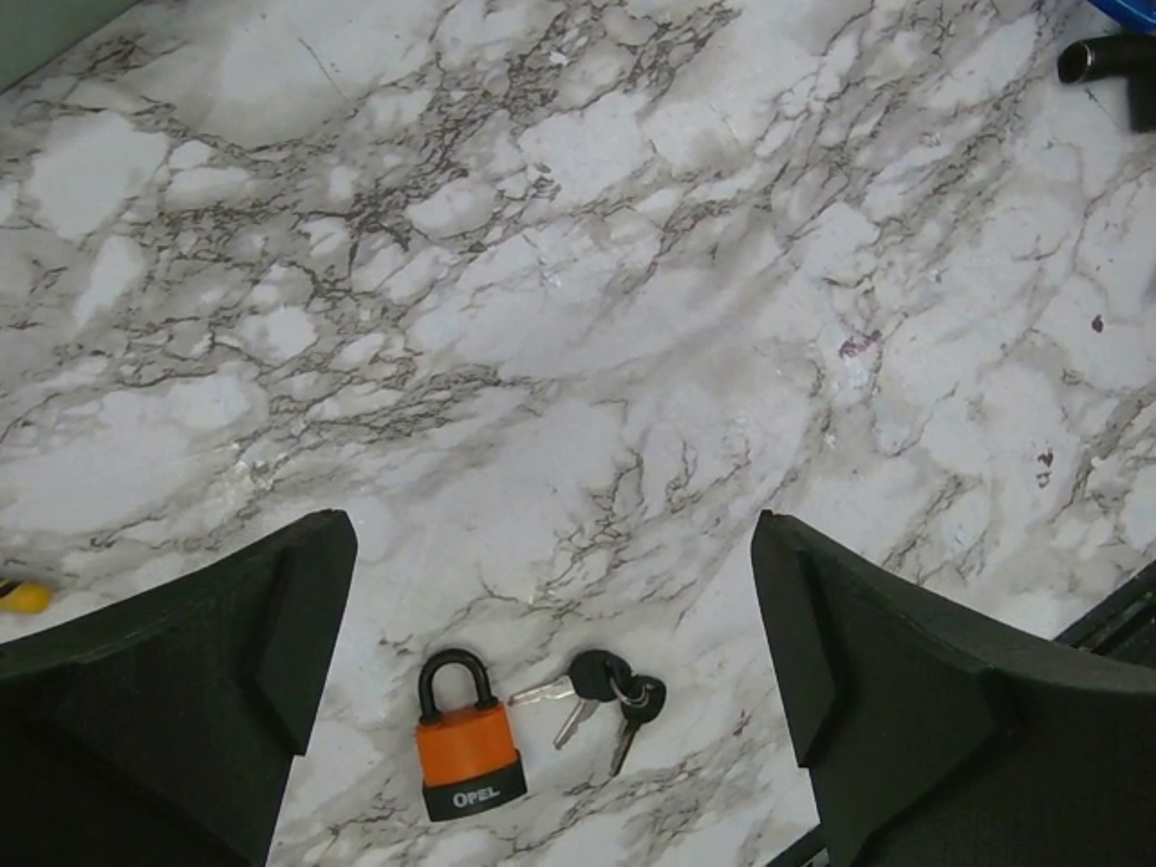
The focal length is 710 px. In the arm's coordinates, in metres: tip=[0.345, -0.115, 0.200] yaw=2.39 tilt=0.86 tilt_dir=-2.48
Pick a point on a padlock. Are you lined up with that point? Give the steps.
Padlock: pixel (472, 763)
Where the gripper would land if lowered vertically: (496, 473)
Gap right in the image ≈ -0.012 m
Gap up in the image ≈ -0.129 m
Image right, in the arm's axes = (cos(yaw), sin(yaw)) = (cos(2.39), sin(2.39)) = (-0.731, 0.683)
Image up, in the arm's axes = (-sin(yaw), cos(yaw)) = (-0.683, -0.731)
Move = gap right · image right + gap up · image up = -0.012 · (-0.731, 0.683) + (-0.129) · (-0.683, -0.731) = (0.097, 0.086) m
Target = tip + move = (0.345, -0.115) + (0.097, 0.086) = (0.442, -0.029) m
Distance to move = √(0.097² + 0.086²) = 0.130 m
Lined up (within 0.02 m)? 0.130 ≥ 0.02, so no
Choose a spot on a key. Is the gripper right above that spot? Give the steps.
Key: pixel (640, 708)
Where the gripper would land if lowered vertically: (496, 473)
Gap right in the image ≈ 0.069 m
Gap up in the image ≈ -0.116 m
Image right, in the arm's axes = (cos(yaw), sin(yaw)) = (cos(2.39), sin(2.39)) = (-0.731, 0.683)
Image up, in the arm's axes = (-sin(yaw), cos(yaw)) = (-0.683, -0.731)
Move = gap right · image right + gap up · image up = 0.069 · (-0.731, 0.683) + (-0.116) · (-0.683, -0.731) = (0.029, 0.132) m
Target = tip + move = (0.345, -0.115) + (0.029, 0.132) = (0.374, 0.017) m
Distance to move = √(0.029² + 0.132²) = 0.135 m
Lined up (within 0.02 m)? 0.135 ≥ 0.02, so no
